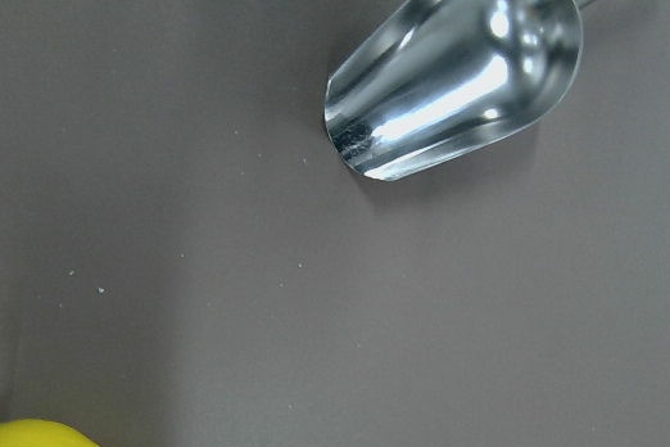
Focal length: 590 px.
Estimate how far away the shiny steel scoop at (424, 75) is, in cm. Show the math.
Physical size ≈ 15.1 cm
Opposite edges: (325, 115), (579, 14)
Apparent size = √((579 - 325)² + (115 - 14)²) = 273 px
Distance = focal length × physical size / apparent size = 590 × 15.1 / 273 = 32.6 cm
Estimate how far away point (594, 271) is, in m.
0.382
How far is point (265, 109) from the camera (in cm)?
35.6
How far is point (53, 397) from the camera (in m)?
0.354
